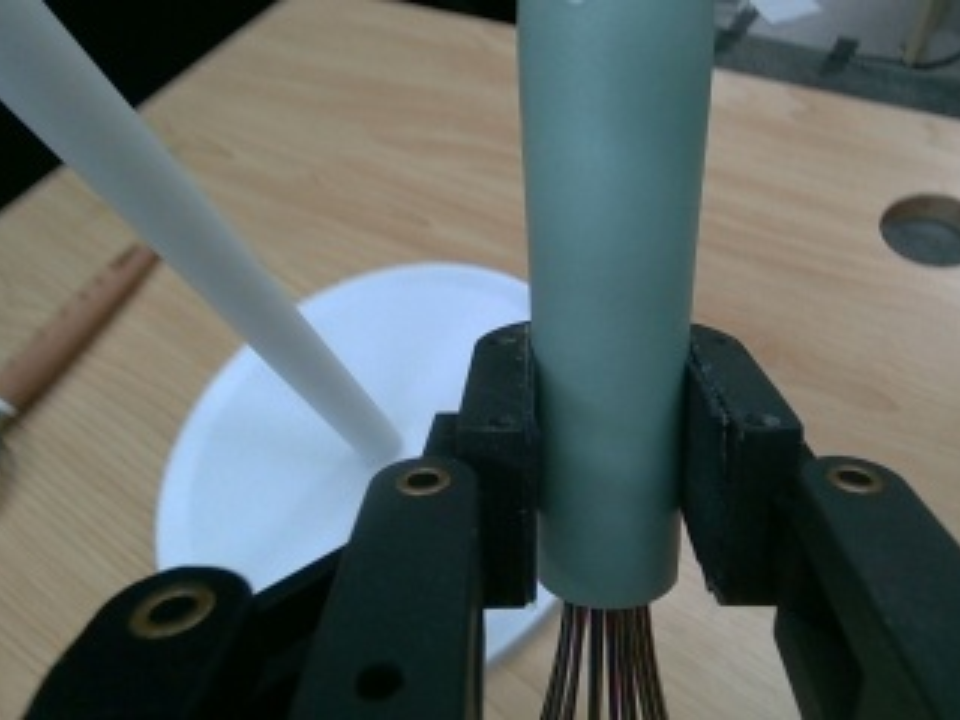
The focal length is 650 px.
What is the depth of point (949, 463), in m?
0.256
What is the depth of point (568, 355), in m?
0.087
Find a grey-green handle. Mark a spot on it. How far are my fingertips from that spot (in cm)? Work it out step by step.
Where the fingertips would meet: pixel (616, 397), depth ≈ 11.2 cm
Grey-green handle: pixel (613, 271), depth ≈ 8.1 cm
Forward = object depth − fingertip depth = 8.1 − 11.2 = -3.1 cm
Right of the fingertips ≈ -0.3 cm
Down from the fingertips ≈ -1.7 cm
Distance = √(forward² + right² + down²) = √((-3.1)² + (-0.3)² + (-1.7)²) = 3.5 cm
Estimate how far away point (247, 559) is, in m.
0.269
